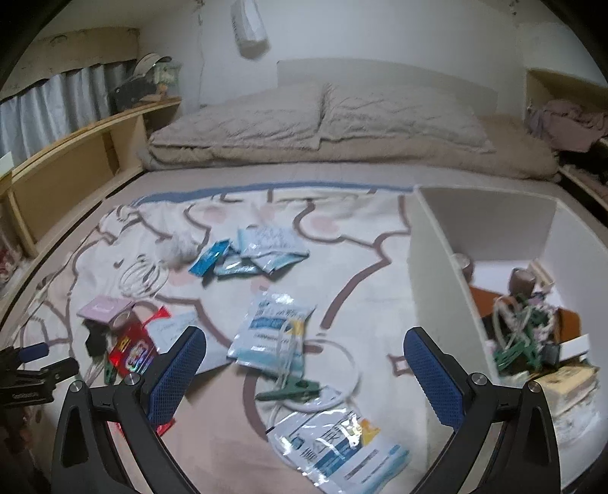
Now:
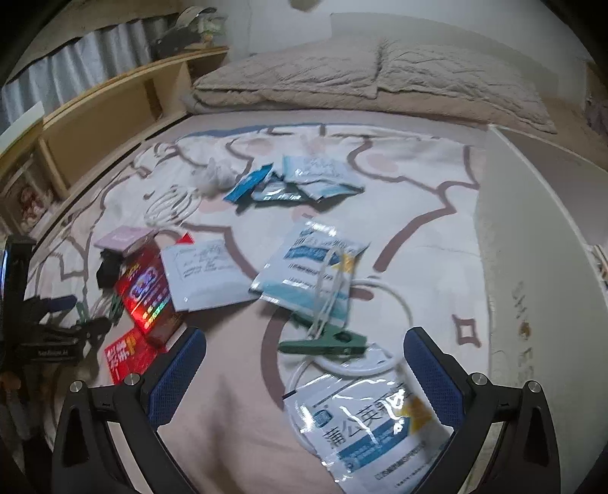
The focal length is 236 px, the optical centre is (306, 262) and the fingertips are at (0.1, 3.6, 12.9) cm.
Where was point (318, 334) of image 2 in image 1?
[283, 385]
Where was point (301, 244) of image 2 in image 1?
[261, 316]
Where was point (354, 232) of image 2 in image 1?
[302, 298]
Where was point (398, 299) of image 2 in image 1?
[341, 349]
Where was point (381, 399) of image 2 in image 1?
[337, 424]
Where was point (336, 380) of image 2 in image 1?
[302, 415]
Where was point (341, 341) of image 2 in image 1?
[301, 387]
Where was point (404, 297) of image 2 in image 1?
[346, 347]
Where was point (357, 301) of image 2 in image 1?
[310, 355]
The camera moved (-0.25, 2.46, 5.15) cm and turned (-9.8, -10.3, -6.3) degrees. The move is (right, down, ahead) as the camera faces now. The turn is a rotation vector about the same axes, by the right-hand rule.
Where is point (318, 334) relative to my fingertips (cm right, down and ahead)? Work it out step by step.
In image 1: (283, 385)
Lens distortion: too large to triangulate
Estimated depth ≈ 13.6 cm
Right of the camera ≈ 0.7 cm
Down from the camera ≈ 4.3 cm
From the fingertips = (right, down, depth) − fingertips = (0.7, 4.3, 13.6) − (0.1, 3.6, 12.9) = (0.6, 0.7, 0.7) cm
Between the fingers? yes
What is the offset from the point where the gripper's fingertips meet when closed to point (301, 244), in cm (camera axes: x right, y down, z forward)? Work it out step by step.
In image 1: (261, 316)
Lens distortion: too large to triangulate
Estimated depth ≈ 18.9 cm
Right of the camera = (x − centre x) × depth ÷ focal length = (301 − 306) × 18.9 ÷ 236 = -0.4 cm
Down from the camera = (y − centre y) × depth ÷ focal length = (244 − 262) × 18.9 ÷ 236 = -1.4 cm
From the fingertips = (right, down, depth) − fingertips = (-0.4, -1.4, 18.9) − (0.1, 3.6, 12.9) = (-0.5, -5.0, 6.0) cm
Between the fingers? no
